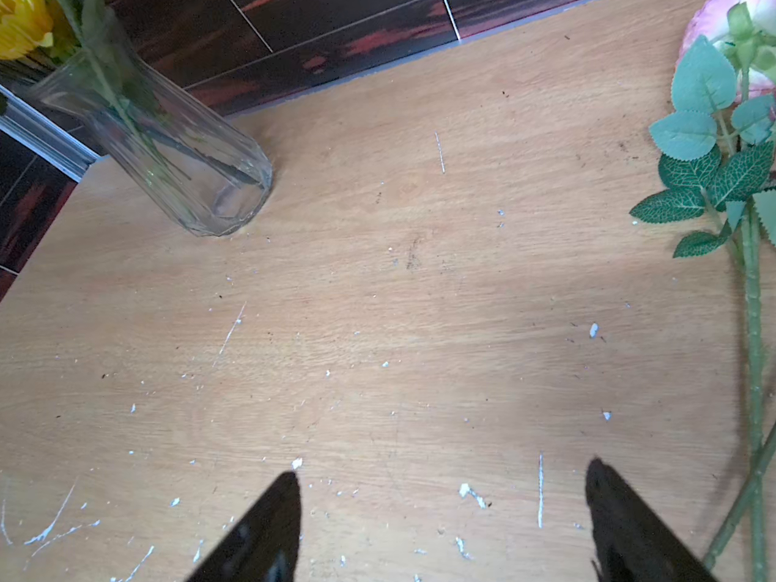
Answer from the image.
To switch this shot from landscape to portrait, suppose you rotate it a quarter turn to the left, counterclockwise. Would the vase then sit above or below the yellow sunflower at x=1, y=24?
above
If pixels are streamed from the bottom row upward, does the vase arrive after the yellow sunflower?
no
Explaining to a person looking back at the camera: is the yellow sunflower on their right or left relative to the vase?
right
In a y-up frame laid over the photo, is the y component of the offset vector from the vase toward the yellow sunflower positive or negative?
positive
